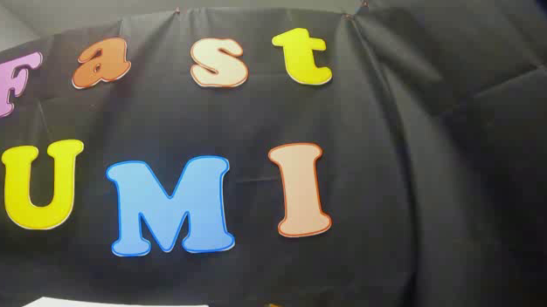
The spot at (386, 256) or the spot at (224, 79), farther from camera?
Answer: The farther one is the spot at (224, 79).
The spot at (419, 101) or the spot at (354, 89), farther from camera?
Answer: The farther one is the spot at (354, 89).
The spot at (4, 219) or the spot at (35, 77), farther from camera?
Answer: The farther one is the spot at (35, 77).
